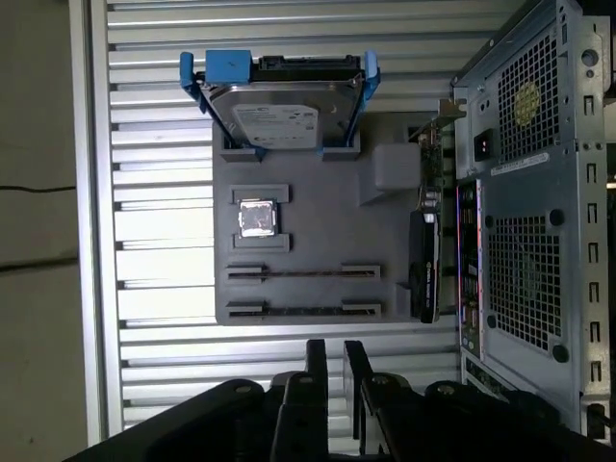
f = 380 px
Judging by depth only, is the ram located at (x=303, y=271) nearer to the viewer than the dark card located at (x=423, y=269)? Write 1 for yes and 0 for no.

0

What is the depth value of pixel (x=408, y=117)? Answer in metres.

0.38 m

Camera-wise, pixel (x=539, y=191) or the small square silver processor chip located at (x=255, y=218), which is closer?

Pixel (x=539, y=191)

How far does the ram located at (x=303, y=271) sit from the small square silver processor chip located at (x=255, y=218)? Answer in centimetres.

7 cm

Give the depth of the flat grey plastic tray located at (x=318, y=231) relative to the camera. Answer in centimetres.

37 cm

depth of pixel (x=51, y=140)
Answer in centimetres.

114 cm

